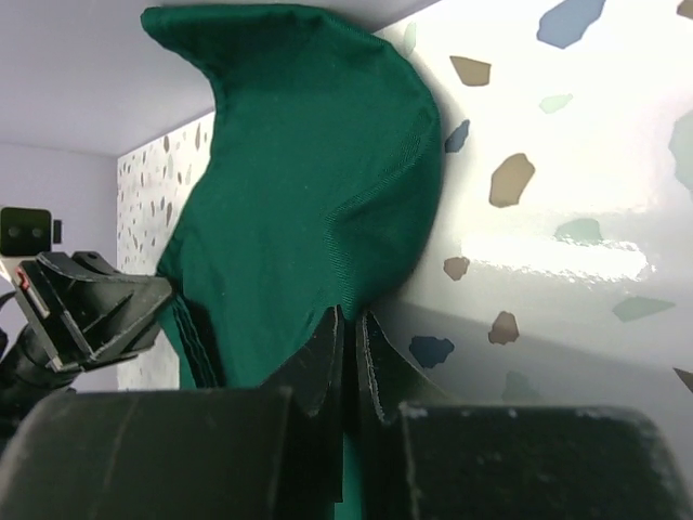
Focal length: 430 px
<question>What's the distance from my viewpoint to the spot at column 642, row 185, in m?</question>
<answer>0.092m</answer>
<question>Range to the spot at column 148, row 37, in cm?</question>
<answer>19.7cm</answer>
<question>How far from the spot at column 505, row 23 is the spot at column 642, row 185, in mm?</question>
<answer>60mm</answer>
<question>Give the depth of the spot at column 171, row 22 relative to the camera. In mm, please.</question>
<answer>173mm</answer>
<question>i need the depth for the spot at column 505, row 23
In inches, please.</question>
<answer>4.6in</answer>
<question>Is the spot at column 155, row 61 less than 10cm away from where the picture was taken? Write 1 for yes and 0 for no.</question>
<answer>0</answer>
